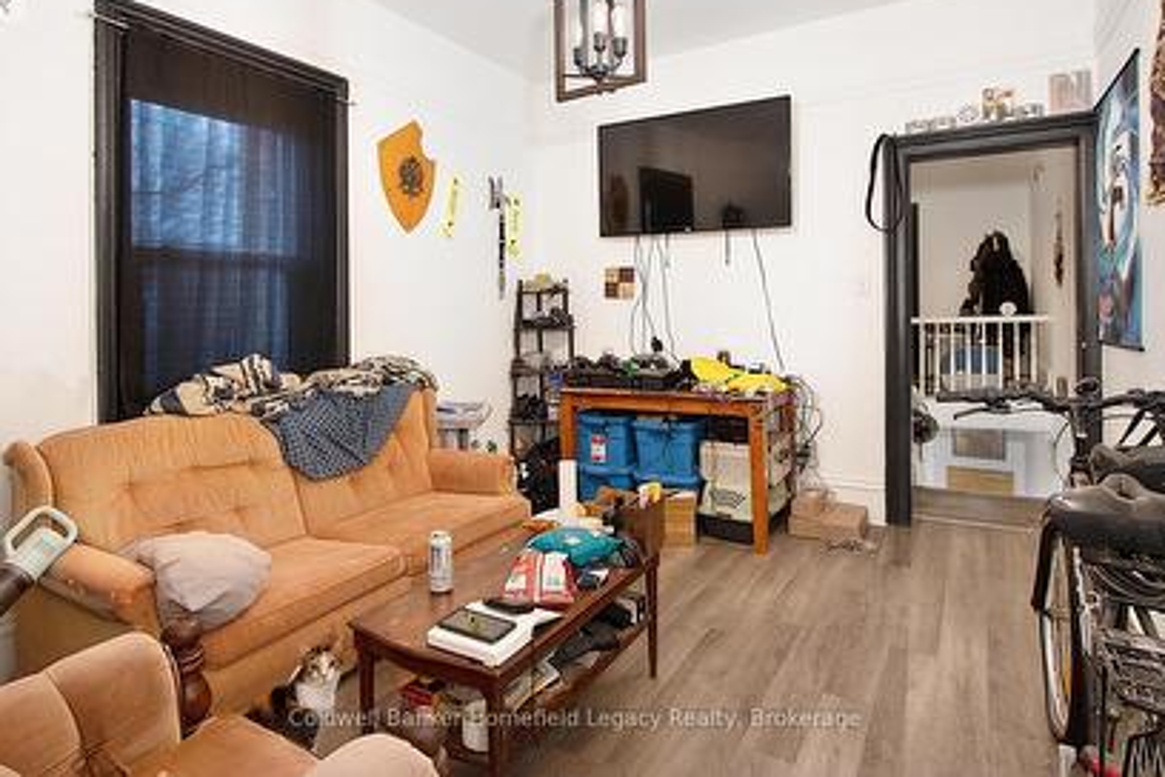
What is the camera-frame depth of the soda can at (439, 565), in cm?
200.0
